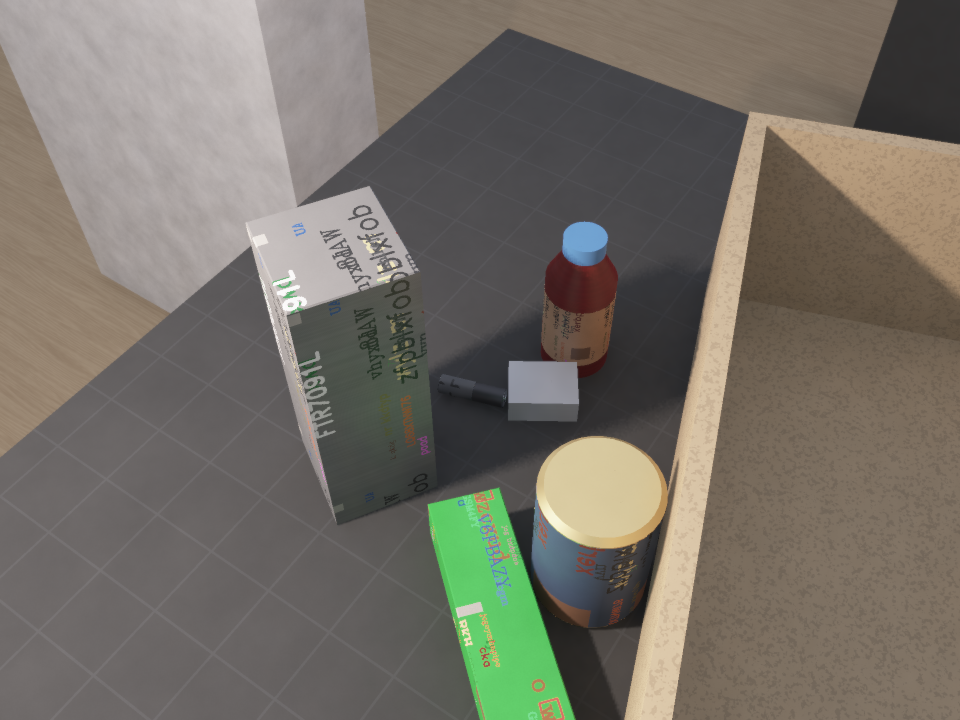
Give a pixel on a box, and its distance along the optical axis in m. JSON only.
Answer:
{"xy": [351, 347], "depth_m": 0.529}

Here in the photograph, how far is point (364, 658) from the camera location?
0.59 metres

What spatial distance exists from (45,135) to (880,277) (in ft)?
5.10

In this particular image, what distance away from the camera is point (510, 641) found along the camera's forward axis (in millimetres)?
560

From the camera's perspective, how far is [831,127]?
651 millimetres

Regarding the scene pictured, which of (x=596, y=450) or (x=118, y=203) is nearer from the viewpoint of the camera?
(x=596, y=450)

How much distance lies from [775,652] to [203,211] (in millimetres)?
1280

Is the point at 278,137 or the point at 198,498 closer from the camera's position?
the point at 198,498

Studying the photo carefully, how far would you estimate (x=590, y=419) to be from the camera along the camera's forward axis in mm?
708

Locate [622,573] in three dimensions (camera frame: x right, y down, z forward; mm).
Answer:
(81, 121, 549)

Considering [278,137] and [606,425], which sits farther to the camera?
[278,137]

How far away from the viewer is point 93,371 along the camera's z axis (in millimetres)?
1893

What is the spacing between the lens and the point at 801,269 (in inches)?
29.09

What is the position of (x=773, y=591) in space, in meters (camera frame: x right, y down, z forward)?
(0.187, 0.148, 0.616)

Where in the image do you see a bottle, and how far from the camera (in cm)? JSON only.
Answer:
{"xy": [579, 300], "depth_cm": 66.7}

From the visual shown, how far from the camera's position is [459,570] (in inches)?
23.20

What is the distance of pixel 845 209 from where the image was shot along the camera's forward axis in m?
0.69

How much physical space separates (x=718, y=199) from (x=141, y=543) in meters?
0.56

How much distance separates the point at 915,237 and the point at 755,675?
33.0 centimetres
